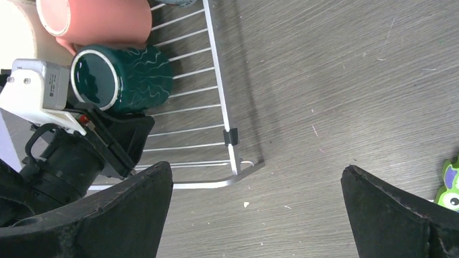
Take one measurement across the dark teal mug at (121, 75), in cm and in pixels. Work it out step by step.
Real span ≈ 7.7 cm
Edge pixels: (121, 113), (122, 48)
Span in the image = sqrt((122 - 121)^2 + (113 - 48)^2) = 65 px
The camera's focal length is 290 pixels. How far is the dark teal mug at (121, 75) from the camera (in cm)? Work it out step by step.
Depth = focal length * real span / span in the image = 290 * 7.7 / 65 = 34.4 cm
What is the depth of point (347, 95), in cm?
33.9
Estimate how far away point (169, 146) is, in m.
0.473
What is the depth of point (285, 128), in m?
0.379
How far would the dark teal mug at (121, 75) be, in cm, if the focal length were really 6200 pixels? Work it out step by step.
Depth = focal length * real span / span in the image = 6200 * 7.7 / 65 = 734.5 cm
